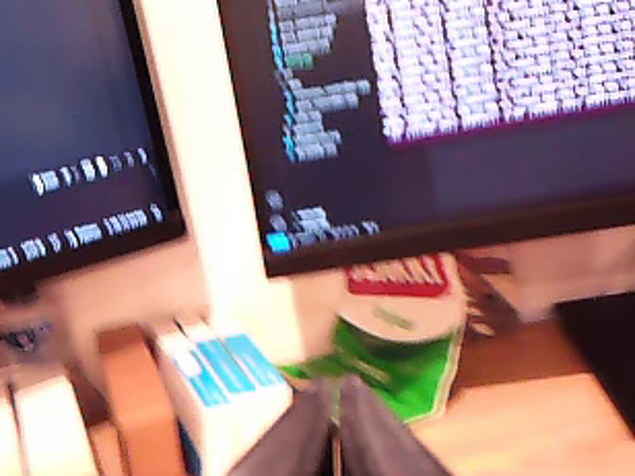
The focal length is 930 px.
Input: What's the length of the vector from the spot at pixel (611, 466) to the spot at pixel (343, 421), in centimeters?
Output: 41.8 centimeters
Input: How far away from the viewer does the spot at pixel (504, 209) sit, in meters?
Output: 0.520 meters
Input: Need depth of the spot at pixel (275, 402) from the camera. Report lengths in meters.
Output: 0.539 meters
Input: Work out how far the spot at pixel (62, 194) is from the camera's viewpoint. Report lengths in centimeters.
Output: 55.1 centimeters
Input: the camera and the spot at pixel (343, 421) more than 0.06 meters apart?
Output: yes
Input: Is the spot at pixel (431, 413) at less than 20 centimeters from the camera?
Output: no
